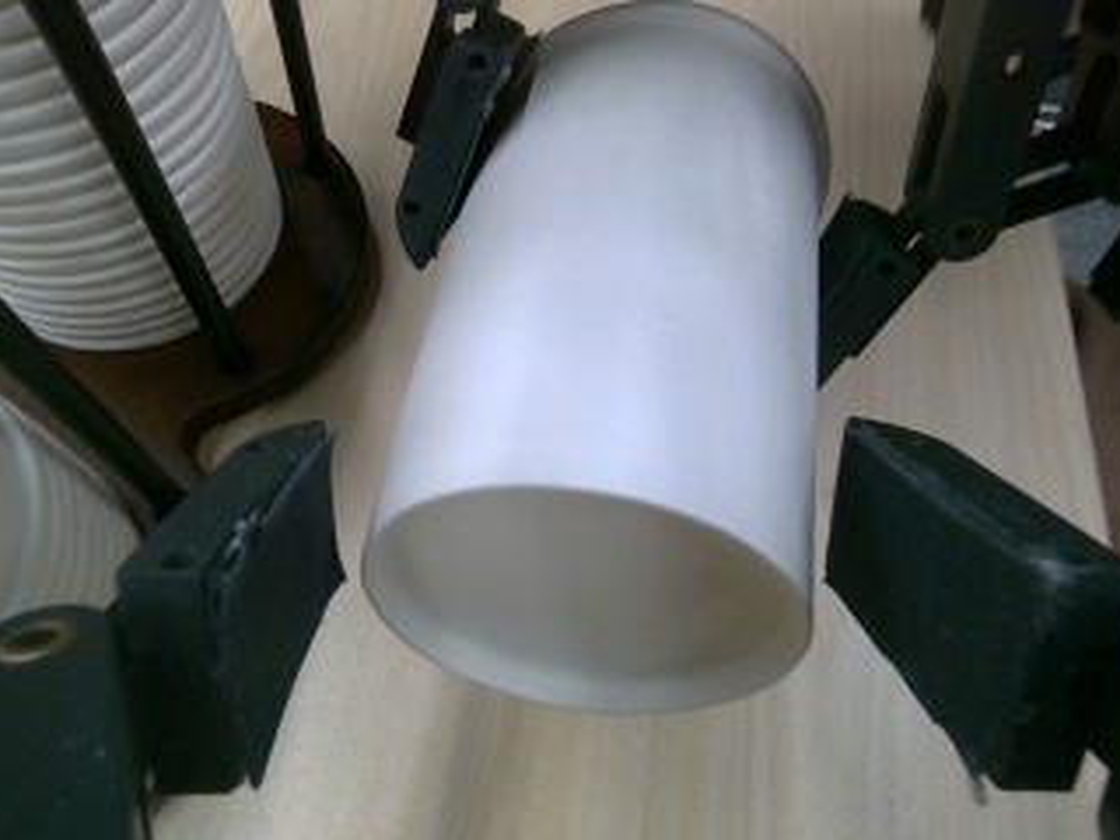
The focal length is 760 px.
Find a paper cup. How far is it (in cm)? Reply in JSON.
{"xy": [586, 565], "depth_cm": 8.6}
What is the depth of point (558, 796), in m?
0.155
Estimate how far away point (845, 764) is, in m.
0.160
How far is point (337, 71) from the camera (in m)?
0.246
